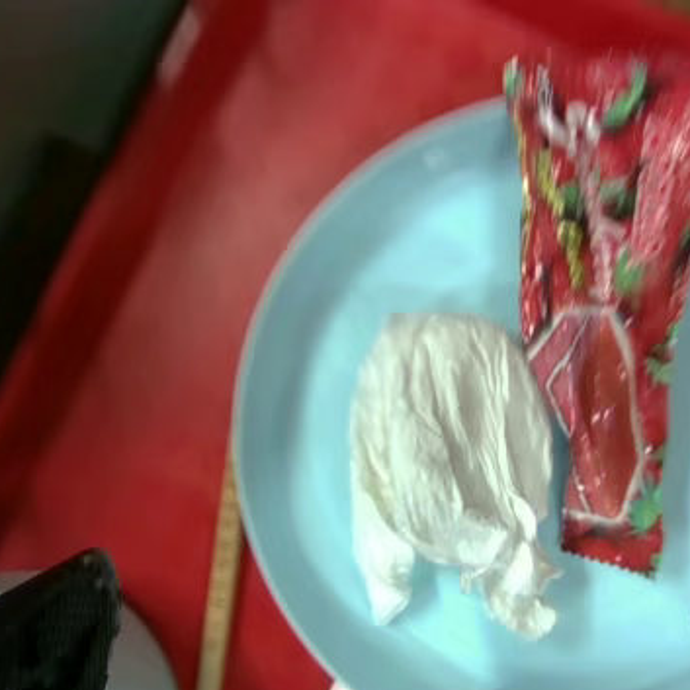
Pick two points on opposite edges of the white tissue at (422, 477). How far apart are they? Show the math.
True size ≈ 5.3 cm
Edge pixels: (352, 479), (549, 474)
Size in the image = √((549 - 352)² + (479 - 474)²) = 197 px
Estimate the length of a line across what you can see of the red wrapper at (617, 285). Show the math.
True size ≈ 12.7 cm
Edge pixels: (617, 57), (617, 563)
Size in the image = 563 - 57 = 506 px
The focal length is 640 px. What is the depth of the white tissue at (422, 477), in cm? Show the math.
Distance = focal length × true size / size in the image = 640 × 5.3 / 197 = 17.2 cm
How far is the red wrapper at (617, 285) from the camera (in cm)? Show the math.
Distance = focal length × true size / size in the image = 640 × 12.7 / 506 = 16.1 cm
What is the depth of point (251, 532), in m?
0.18
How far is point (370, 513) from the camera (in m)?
0.17
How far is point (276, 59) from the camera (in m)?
0.20
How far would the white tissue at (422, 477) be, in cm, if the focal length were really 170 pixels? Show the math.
Distance = focal length × true size / size in the image = 170 × 5.3 / 197 = 4.6 cm
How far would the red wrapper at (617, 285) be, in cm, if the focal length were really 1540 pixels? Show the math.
Distance = focal length × true size / size in the image = 1540 × 12.7 / 506 = 38.7 cm
